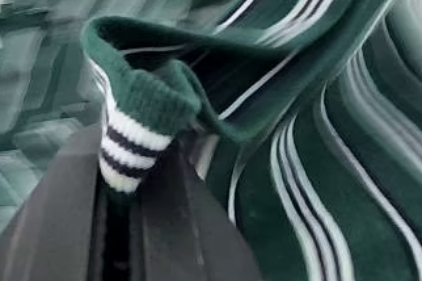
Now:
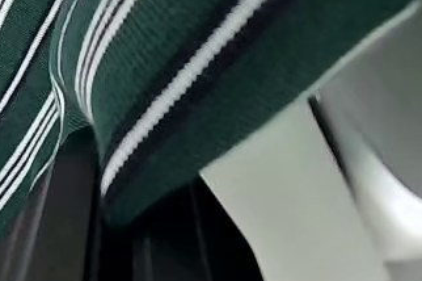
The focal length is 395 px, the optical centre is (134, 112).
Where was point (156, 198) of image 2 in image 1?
moved
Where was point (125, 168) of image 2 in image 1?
moved
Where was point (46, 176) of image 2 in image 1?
on the gripper
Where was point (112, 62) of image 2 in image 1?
moved
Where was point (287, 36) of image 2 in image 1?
moved
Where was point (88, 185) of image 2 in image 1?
on the gripper
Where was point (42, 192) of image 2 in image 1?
on the gripper
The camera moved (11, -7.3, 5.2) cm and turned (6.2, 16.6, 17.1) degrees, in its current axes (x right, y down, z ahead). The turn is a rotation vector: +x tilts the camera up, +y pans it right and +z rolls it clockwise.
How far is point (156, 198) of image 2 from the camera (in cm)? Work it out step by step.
Match in image 1: it moved, so can't triangulate
Estimated depth ≈ 6.4 cm
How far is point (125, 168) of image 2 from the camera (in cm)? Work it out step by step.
Match in image 1: it moved, so can't triangulate
Estimated depth ≈ 6.3 cm
